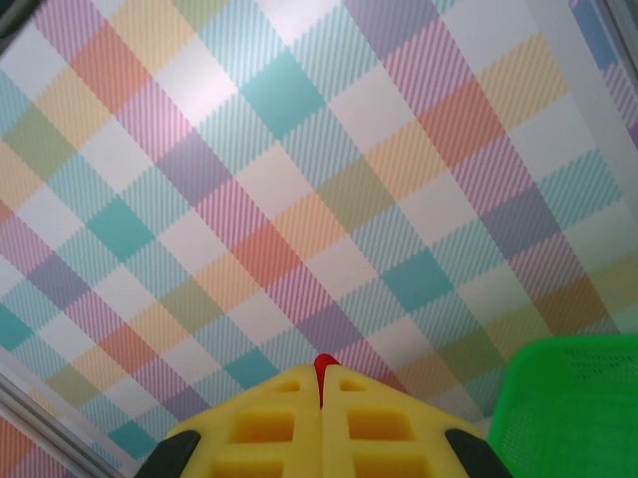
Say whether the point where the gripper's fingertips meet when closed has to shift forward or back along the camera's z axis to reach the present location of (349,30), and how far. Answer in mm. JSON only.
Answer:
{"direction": "forward", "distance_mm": 407}

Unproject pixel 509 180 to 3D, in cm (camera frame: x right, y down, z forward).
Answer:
(27.8, -8.5, 55.4)

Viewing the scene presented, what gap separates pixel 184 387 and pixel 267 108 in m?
0.558

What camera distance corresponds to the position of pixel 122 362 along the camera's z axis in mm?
759

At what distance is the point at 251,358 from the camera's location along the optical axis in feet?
2.371

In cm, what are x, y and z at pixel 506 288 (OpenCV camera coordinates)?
(30.5, 7.6, 61.8)

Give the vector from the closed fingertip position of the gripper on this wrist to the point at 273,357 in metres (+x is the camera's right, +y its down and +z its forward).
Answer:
(-0.076, 0.178, 0.623)

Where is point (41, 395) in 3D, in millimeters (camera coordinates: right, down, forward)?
(-574, 327, 815)

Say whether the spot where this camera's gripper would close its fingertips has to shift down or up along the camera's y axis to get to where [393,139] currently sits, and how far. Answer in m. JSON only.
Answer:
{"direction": "up", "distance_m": 0.176}

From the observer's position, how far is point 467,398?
70.7 centimetres

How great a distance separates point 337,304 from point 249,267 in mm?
159

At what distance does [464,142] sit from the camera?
54.0 cm

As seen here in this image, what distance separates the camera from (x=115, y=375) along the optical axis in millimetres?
774

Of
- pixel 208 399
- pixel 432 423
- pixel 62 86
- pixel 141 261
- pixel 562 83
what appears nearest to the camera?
pixel 432 423

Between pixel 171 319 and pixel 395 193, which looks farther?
pixel 171 319

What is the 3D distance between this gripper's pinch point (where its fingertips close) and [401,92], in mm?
503

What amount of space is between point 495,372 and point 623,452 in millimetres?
191

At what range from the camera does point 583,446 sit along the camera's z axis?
0.564 metres

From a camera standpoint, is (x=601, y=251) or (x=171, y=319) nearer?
(x=601, y=251)

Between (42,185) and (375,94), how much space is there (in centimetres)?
54.3

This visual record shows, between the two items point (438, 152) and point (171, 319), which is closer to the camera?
point (438, 152)

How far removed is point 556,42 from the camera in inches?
19.05

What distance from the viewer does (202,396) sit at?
30.38 inches

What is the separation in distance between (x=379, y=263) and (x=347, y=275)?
0.181ft

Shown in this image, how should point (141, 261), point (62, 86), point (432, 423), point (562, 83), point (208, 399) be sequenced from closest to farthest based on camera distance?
point (432, 423) → point (562, 83) → point (62, 86) → point (141, 261) → point (208, 399)

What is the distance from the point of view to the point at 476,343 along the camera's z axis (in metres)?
0.661

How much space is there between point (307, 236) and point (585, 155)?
407 mm
